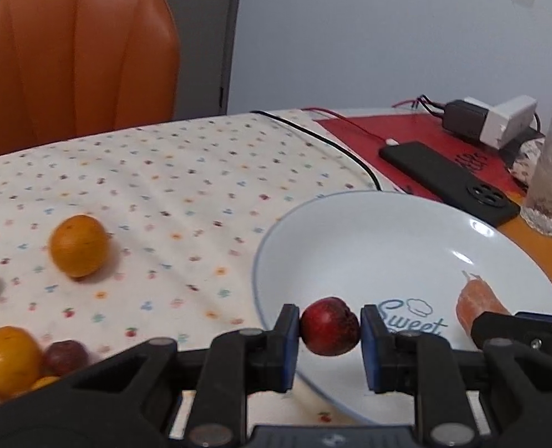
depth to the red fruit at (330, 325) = 0.14 metres.
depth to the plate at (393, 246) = 0.31 metres.
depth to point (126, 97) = 0.84 metres.
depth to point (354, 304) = 0.27 metres.
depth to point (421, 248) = 0.31 metres.
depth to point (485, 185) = 0.42 metres.
